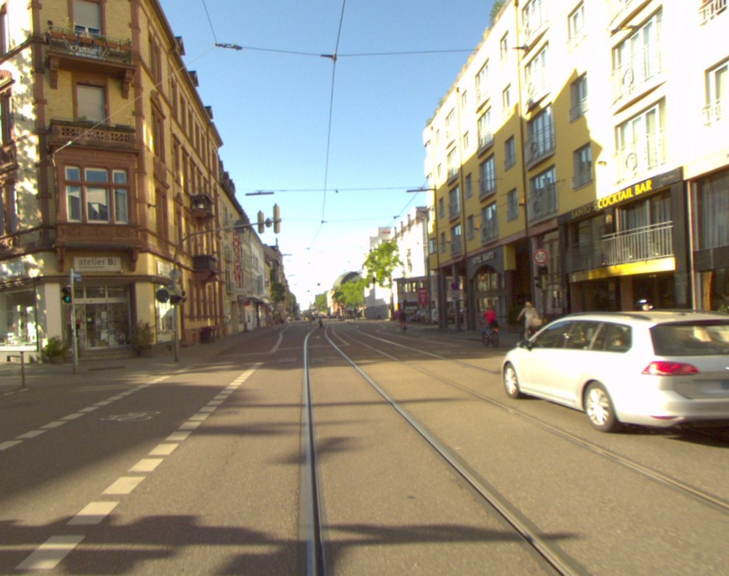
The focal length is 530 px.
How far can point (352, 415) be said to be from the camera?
8.57 m

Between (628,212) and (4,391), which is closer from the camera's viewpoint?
(4,391)

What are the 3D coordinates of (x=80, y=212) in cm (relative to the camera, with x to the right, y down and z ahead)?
(-1118, -290, 1934)

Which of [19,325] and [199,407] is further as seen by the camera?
[19,325]

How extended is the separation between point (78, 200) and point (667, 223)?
2146cm

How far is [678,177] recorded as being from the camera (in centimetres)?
1679

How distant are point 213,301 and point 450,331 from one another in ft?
56.7

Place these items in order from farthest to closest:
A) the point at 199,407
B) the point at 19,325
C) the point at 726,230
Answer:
the point at 19,325 → the point at 726,230 → the point at 199,407

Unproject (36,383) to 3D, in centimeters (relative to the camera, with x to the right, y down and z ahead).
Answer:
(-1018, 295, 1483)

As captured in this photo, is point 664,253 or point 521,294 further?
point 521,294

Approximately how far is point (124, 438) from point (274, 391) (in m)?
4.57

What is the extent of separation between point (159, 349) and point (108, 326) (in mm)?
2424

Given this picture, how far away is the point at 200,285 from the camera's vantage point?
3180 centimetres

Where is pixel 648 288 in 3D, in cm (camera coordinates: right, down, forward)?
(1460, 14, 3013)

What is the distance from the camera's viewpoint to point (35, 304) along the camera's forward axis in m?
19.4

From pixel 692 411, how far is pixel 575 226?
19.7m

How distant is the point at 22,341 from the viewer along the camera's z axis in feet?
67.0

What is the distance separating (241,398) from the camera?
1039 centimetres

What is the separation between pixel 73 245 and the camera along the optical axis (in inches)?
744

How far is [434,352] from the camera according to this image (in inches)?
825

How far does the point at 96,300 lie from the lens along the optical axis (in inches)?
844

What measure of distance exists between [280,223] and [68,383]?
32.2 feet

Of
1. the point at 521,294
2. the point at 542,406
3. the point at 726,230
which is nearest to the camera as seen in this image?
the point at 542,406
